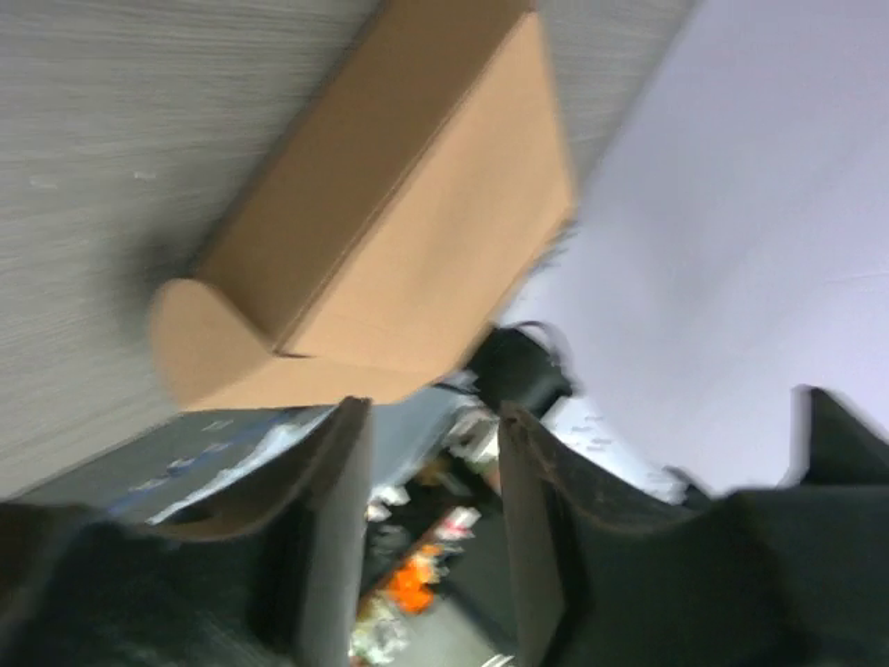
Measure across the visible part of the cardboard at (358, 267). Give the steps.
Real size ≈ 22.6 cm
Endpoints: (250, 407), (542, 31)
Size in pixels = √((542 − 250)² + (407 − 31)²) = 476 px
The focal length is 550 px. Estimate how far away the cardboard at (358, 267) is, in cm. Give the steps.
Depth = focal length × real size / size in pixels = 550 × 22.6 / 476 = 26.1 cm
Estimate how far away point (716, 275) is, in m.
0.696
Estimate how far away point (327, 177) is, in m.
0.244
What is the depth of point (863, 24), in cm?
53.7
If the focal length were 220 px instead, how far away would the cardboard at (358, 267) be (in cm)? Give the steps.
Depth = focal length × real size / size in pixels = 220 × 22.6 / 476 = 10.4 cm
